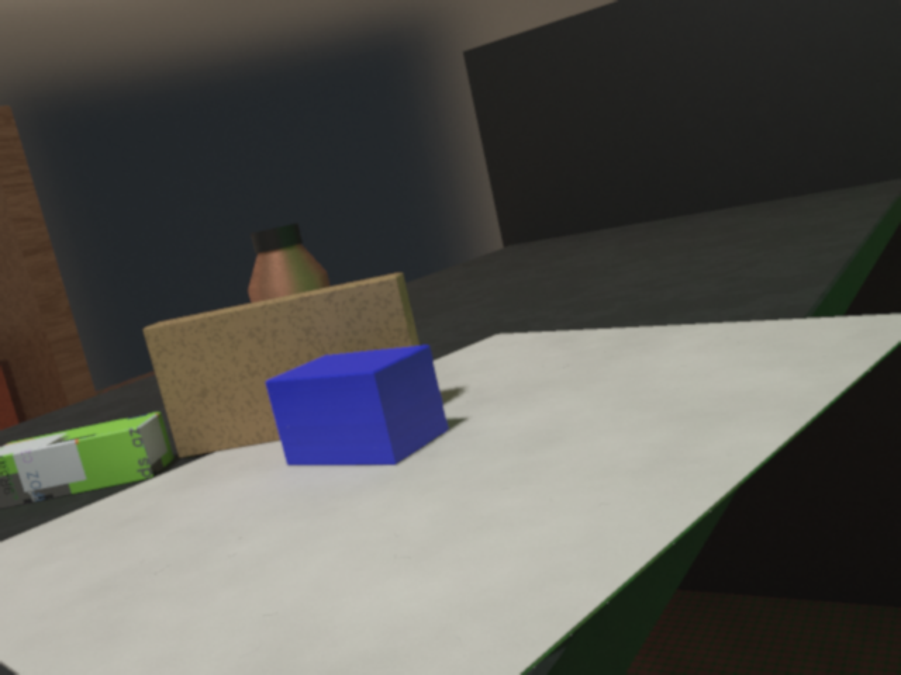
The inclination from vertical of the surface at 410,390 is 0°.
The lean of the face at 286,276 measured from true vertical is 28°.
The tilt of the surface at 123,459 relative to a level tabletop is 90°.
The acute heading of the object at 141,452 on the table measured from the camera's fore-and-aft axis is 86°.
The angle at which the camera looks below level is 10°.
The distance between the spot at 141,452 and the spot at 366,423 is 14.1 centimeters.
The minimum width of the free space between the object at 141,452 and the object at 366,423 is 8.5 centimeters.
